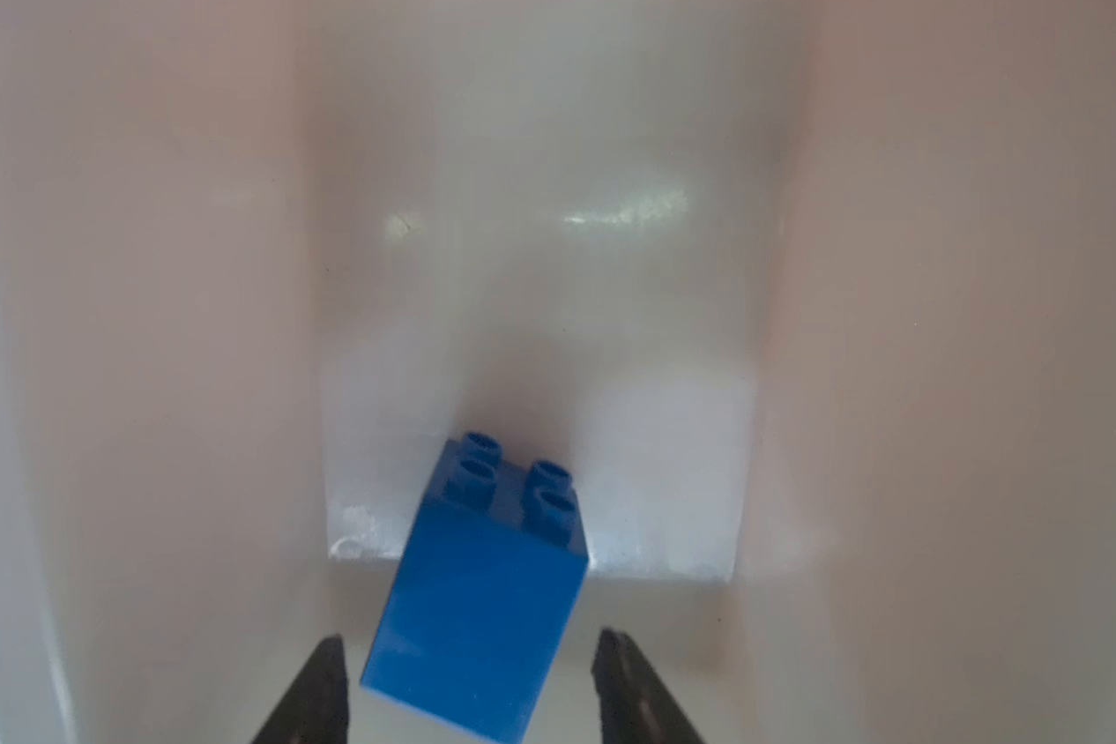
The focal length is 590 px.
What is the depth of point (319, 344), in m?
0.134
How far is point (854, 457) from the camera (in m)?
0.093
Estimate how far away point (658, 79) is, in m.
0.115
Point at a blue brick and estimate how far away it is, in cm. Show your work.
Position in the image: (476, 594)
Edges: (402, 556), (567, 621)
Size in pixels = sqrt((567 - 402)**2 + (621 - 556)**2) = 177 px
Actual size ~ 3.2 cm
Depth = focal length * actual size / size in pixels = 590 * 3.2 / 177 = 10.7 cm
